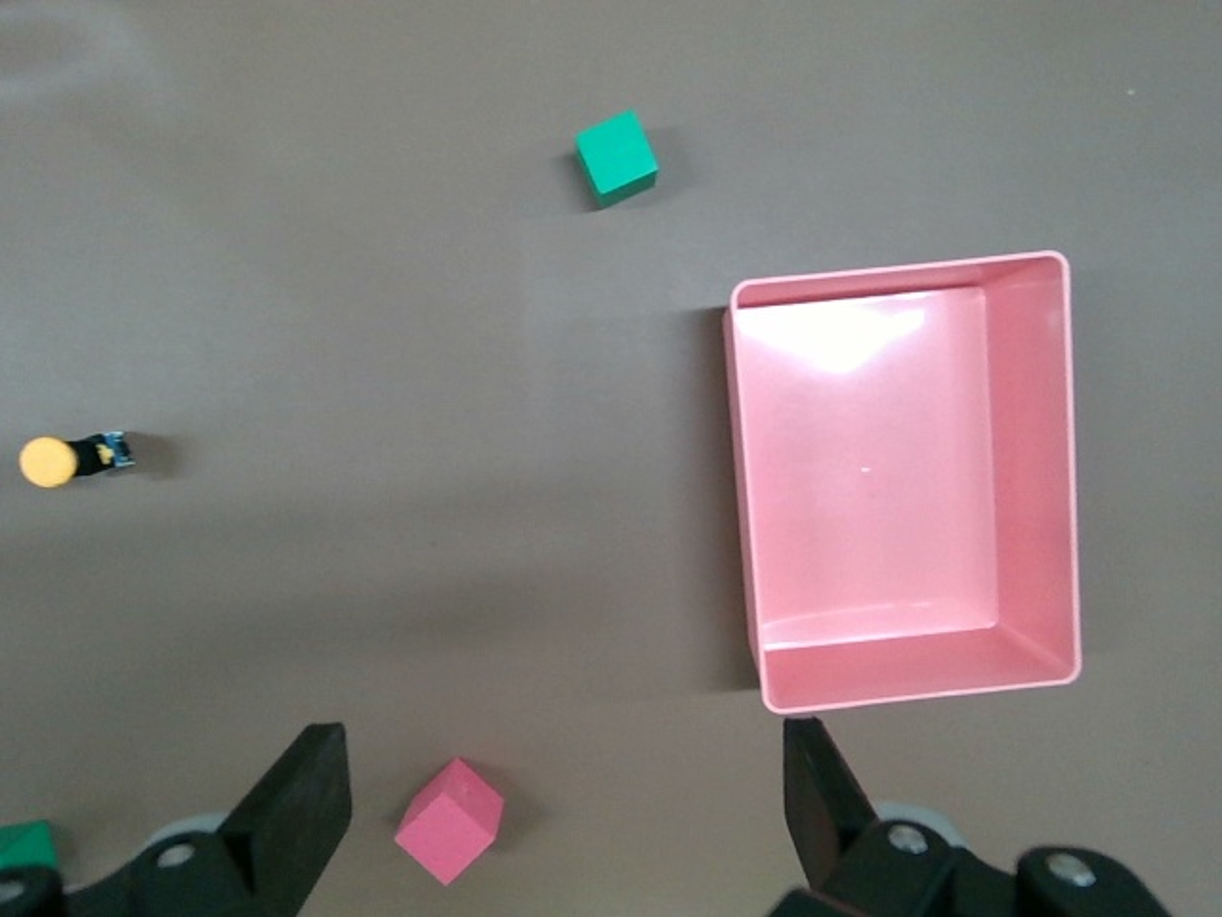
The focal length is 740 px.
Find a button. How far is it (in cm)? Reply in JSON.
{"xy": [67, 459], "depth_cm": 51.4}
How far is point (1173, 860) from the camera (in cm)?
68.0
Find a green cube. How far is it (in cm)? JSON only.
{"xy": [615, 155], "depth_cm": 55.0}
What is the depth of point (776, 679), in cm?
60.2
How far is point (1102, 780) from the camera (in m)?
0.670
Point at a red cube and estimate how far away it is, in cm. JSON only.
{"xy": [451, 820], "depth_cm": 58.4}
